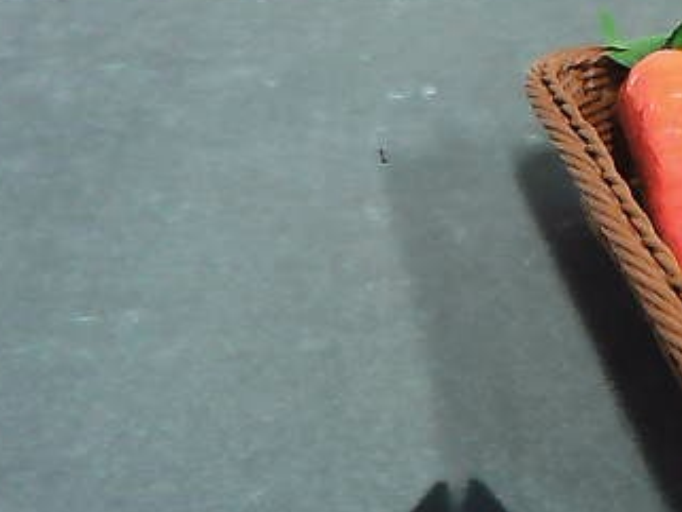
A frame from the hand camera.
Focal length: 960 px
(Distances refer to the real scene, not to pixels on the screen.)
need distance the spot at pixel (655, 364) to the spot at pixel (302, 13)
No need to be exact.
Looks like 43 cm.
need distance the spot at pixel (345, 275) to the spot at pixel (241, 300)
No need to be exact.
4 cm or so.
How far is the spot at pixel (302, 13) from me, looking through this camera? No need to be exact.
That's 68 cm.
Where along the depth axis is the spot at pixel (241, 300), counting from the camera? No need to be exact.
Estimated at 38 cm.
